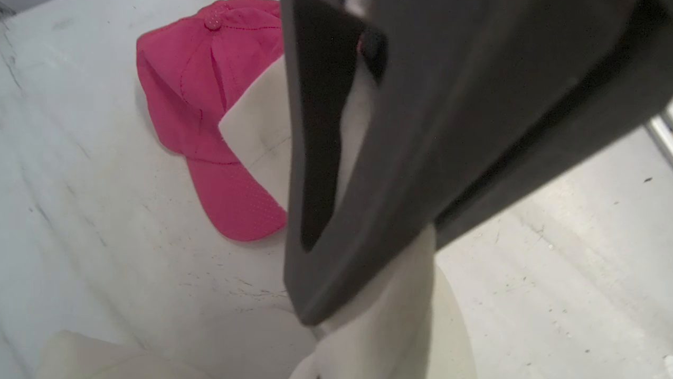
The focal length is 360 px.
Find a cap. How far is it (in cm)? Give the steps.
Position in the image: (202, 58)
Edge pixels: (209, 5), (212, 222)
Span in pixels = √((212 − 209)² + (222 − 5)²) = 217 px
Physical span ≈ 21.1 cm
Depth = focal length × physical span ÷ span in pixels = 360 × 21.1 ÷ 217 = 35.0 cm
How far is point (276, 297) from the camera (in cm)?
31.9
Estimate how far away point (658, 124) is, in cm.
31.4
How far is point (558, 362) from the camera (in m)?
0.269
